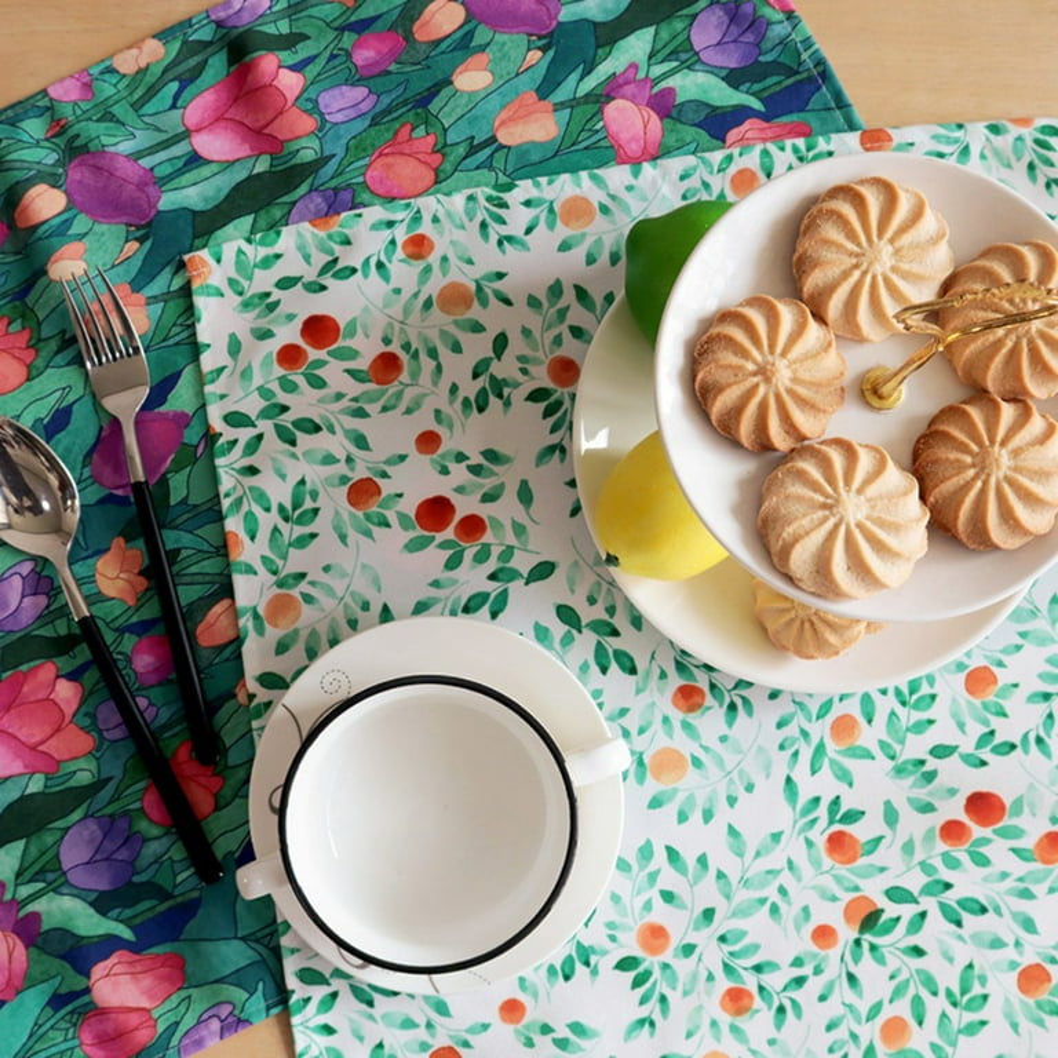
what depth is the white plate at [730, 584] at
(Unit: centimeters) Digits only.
69.7
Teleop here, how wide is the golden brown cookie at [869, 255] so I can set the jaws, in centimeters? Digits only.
5.7
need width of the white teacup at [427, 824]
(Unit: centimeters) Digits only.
11.7
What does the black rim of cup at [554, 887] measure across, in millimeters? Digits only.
113
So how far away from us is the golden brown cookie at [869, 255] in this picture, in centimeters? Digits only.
59.3
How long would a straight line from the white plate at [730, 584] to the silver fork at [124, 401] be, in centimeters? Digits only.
26.7
